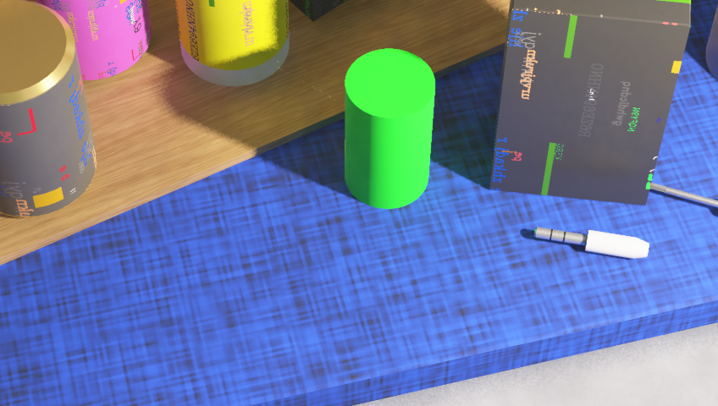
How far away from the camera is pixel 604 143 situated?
951 mm

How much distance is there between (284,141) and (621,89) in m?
0.214

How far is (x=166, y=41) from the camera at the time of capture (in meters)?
1.055

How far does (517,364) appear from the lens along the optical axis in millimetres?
958

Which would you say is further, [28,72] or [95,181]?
[95,181]

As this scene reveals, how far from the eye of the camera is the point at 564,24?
0.876m

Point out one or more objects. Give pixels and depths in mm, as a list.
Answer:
- plug [599,242]: 965 mm
- box [587,96]: 920 mm

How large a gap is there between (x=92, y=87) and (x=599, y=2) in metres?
0.327

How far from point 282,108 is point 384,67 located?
103 mm

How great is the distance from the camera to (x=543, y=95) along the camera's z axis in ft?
3.031

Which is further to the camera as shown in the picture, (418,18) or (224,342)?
(418,18)

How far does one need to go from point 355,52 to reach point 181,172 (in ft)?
0.450

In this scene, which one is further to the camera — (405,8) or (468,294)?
(405,8)

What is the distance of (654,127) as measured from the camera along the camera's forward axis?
0.935 metres

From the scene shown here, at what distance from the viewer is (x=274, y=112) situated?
40.29 inches

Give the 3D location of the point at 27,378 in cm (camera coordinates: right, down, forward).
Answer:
(-17.9, 9.5, 92.3)

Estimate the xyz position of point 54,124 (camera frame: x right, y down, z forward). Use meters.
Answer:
(-0.164, -0.042, 0.919)

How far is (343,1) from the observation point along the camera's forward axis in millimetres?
1073
